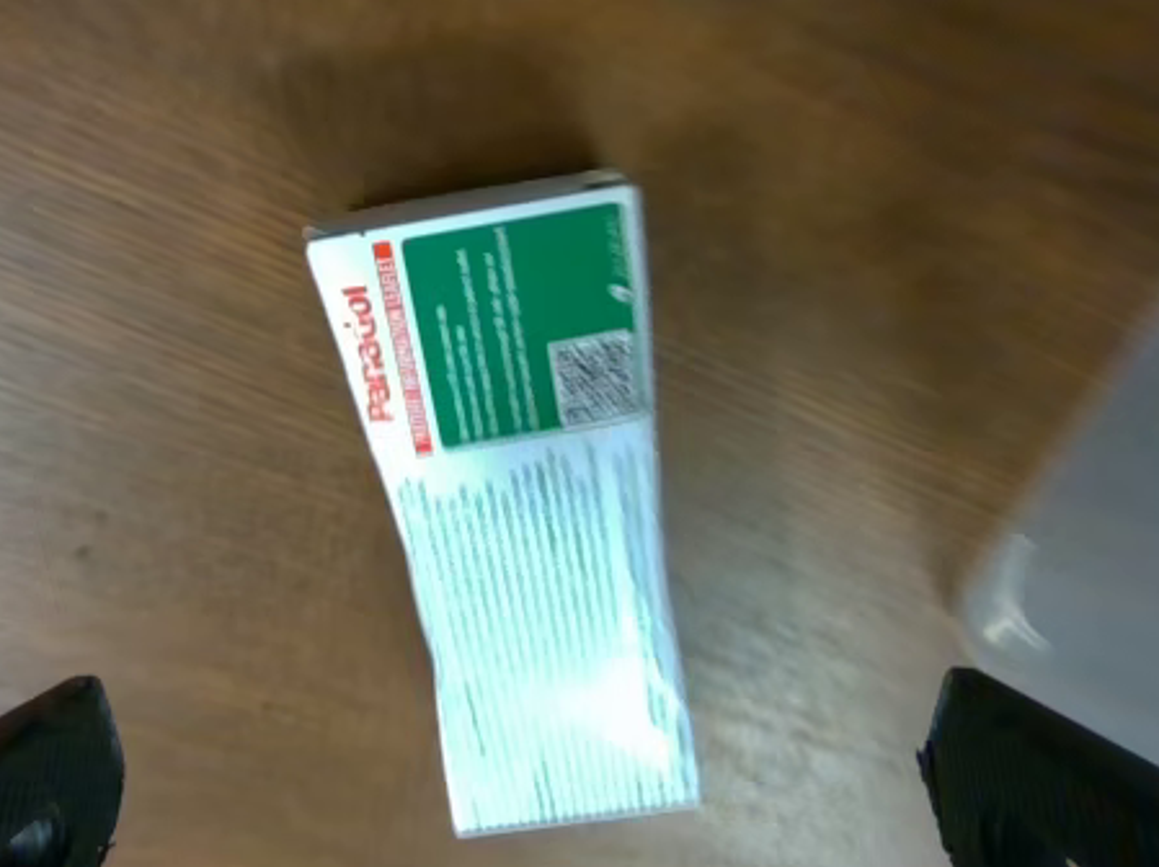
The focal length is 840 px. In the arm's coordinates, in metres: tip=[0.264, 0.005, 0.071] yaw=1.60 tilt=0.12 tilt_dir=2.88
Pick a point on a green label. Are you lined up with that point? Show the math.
Green label: at (520, 282)
Going straight down, the gripper lands at: (517, 526)
Error right in the image ≈ 0.000 m
Error up in the image ≈ 0.041 m
Image right, in the arm's axes = (cos(yaw), sin(yaw)) = (cos(1.60), sin(1.60)) = (-0.029, 1.000)
Image up, in the arm's axes = (-sin(yaw), cos(yaw)) = (-1.000, -0.029)
Move = error right × image right + error up × image up = 0.000 × (-0.029, 1.000) + 0.041 × (-1.000, -0.029) = (-0.041, -0.001) m
Target = tip + move = (0.264, 0.005) + (-0.041, -0.001) = (0.223, 0.004) m
Distance to move = √((-0.041)² + (-0.001)²) = 0.041 m
Lined up (within 0.02 m)? 0.041 ≥ 0.02, so no
